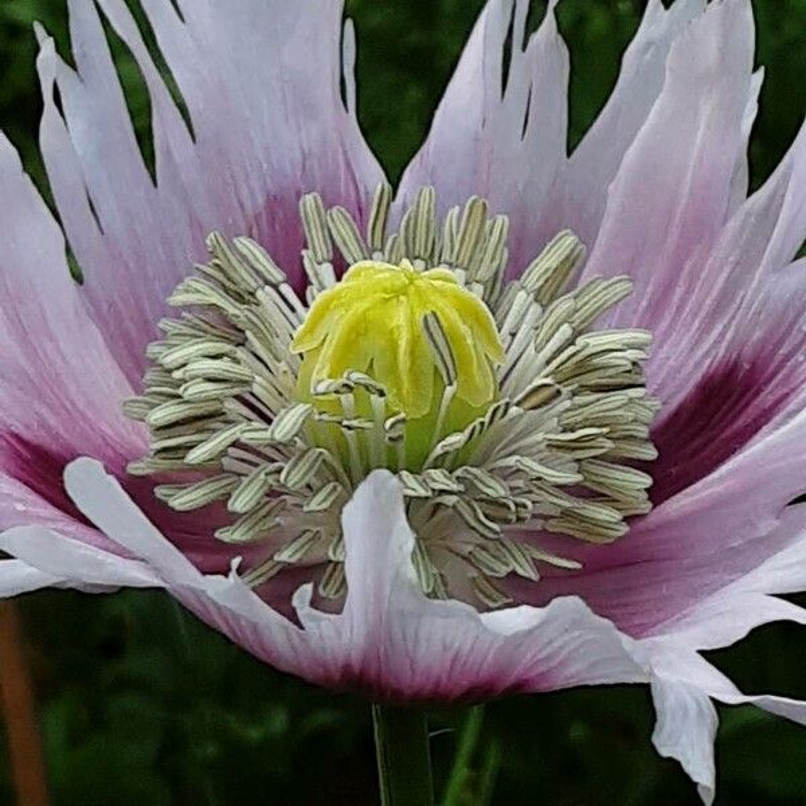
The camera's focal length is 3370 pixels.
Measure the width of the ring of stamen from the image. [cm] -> 4 cm
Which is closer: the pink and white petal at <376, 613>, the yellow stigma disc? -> the pink and white petal
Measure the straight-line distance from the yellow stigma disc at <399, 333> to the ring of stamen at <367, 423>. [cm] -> 1 cm
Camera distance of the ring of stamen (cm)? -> 28 cm
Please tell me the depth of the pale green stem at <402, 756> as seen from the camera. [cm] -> 25 cm
